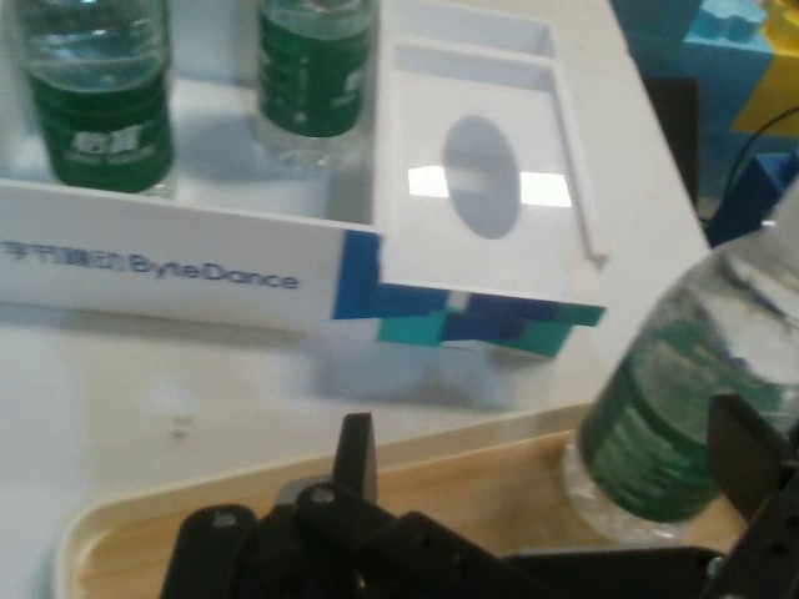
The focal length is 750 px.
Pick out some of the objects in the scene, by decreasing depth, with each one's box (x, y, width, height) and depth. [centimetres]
green labeled water bottle: [257, 0, 116, 168], 38.2 cm
wooden tray: [56, 433, 686, 166], 34.1 cm
green labeled water bottle: [15, 0, 159, 197], 31.3 cm
green labeled water bottle: [564, 183, 235, 360], 28.9 cm

